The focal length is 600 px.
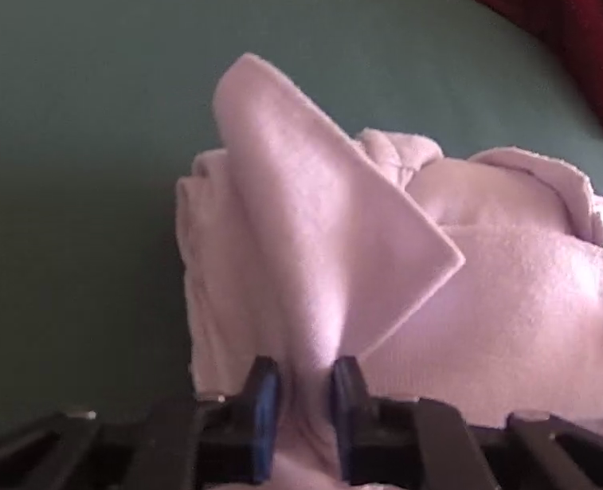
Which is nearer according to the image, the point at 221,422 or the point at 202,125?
the point at 221,422

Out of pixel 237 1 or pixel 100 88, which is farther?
pixel 237 1

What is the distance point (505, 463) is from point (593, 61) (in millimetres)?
455

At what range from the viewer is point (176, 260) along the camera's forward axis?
8.31 inches

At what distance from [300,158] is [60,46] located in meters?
0.167

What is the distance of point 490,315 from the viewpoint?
158 mm

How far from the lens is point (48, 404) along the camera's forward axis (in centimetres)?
16.3

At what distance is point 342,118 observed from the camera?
0.974 feet

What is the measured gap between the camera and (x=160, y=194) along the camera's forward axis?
22.4 cm

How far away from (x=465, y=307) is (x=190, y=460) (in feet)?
0.328

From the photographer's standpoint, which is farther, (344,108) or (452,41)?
(452,41)

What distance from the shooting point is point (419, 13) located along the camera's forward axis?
1.338ft

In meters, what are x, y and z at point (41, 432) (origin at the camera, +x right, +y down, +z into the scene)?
(-0.041, 0.029, 0.082)

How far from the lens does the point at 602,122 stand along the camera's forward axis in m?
0.441

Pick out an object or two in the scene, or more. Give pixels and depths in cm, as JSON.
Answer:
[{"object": "white towel", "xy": [493, 288], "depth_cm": 16.2}]

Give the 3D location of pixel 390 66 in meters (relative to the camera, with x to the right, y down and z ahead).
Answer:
(0.054, -0.109, 0.346)

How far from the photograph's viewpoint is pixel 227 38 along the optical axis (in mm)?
297

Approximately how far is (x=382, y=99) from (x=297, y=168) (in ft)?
0.633
